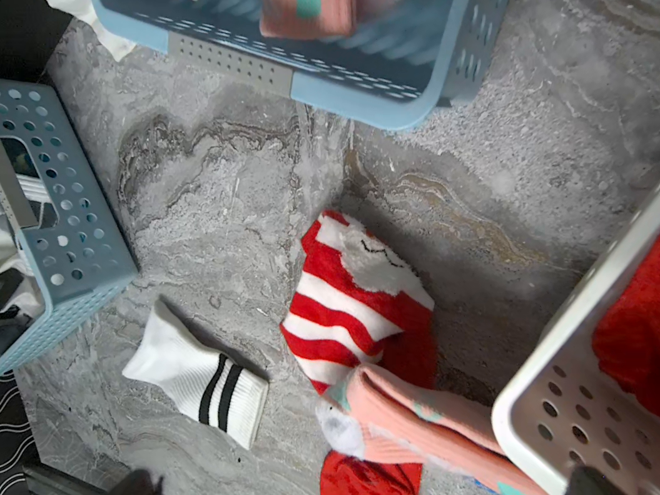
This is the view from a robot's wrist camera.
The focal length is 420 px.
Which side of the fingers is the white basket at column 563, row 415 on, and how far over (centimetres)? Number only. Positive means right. 8.5
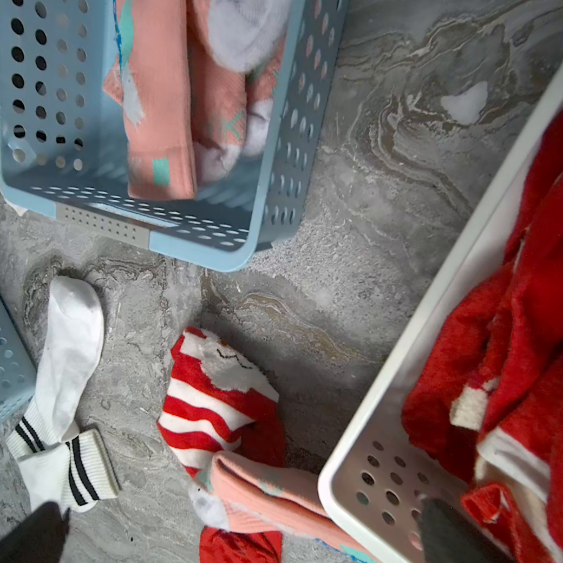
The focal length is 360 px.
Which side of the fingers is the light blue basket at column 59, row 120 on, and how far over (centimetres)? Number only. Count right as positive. -14.9
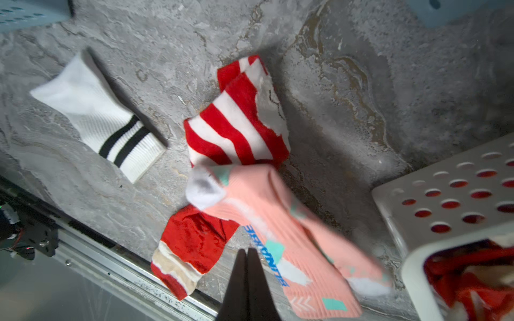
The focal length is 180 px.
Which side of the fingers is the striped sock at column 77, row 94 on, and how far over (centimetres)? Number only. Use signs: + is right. -20.2
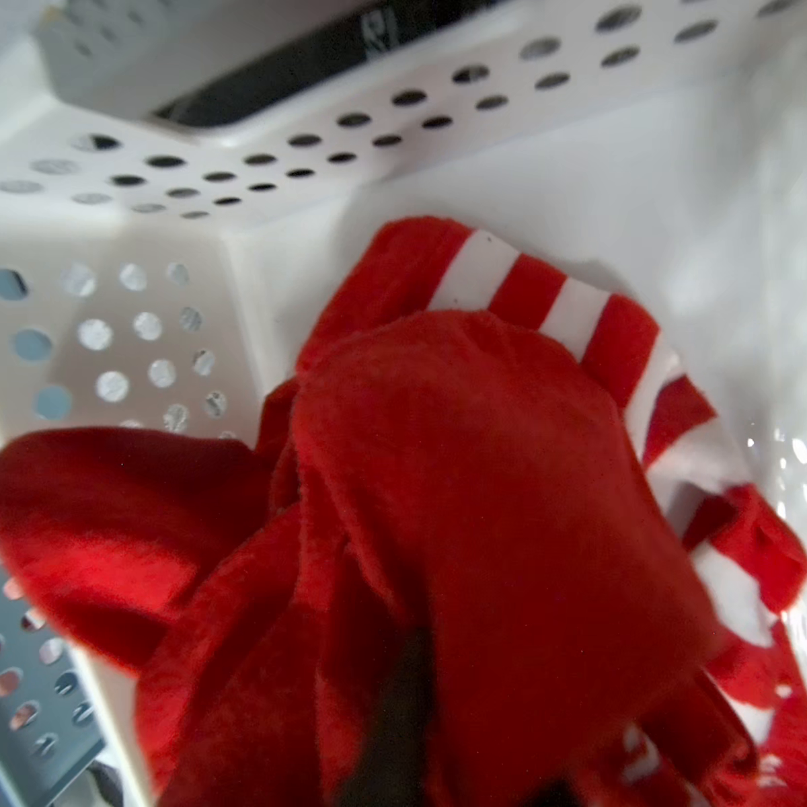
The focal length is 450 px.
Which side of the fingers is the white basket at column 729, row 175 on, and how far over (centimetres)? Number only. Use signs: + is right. 6.7
